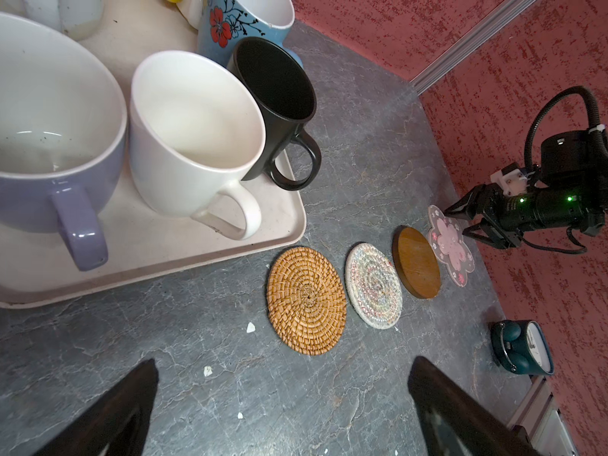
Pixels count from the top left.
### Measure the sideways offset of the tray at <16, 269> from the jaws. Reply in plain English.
Around 169 millimeters to the left.

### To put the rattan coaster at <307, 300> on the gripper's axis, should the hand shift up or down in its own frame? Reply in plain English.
The gripper should go down.

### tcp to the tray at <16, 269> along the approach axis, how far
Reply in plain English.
The tray at <16, 269>: 75 millimeters.

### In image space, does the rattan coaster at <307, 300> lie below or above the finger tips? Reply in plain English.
In the picture, the rattan coaster at <307, 300> is above the finger tips.

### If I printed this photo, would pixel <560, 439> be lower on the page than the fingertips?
Yes.

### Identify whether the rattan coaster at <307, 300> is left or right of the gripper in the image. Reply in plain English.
It's right for the rattan coaster at <307, 300>.

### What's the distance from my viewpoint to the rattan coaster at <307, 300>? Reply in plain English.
Around 276 millimeters.

